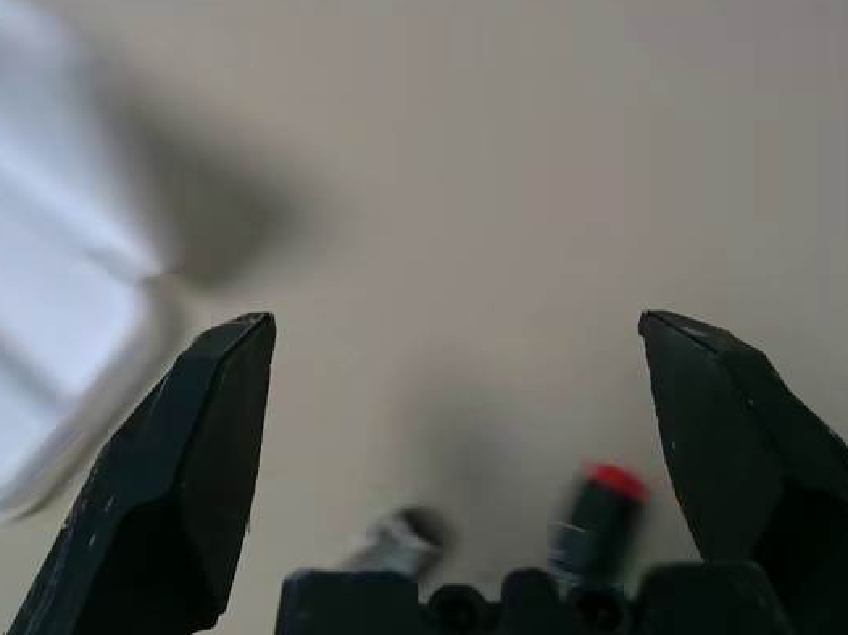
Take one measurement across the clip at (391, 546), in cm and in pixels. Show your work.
Physical size ≈ 2.0 cm
Endpoints: (372, 528), (425, 578)
Size in the image = √((425 − 372)² + (578 − 528)²) = 73 px
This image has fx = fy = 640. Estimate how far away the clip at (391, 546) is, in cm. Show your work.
Depth = focal length × physical size ÷ size in the image = 640 × 2.0 ÷ 73 = 17.5 cm
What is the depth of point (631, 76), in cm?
22.5
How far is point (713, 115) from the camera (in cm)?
21.6
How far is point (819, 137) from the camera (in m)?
0.21
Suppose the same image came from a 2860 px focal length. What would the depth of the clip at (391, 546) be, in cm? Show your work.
Depth = focal length × physical size ÷ size in the image = 2860 × 2.0 ÷ 73 = 78.4 cm
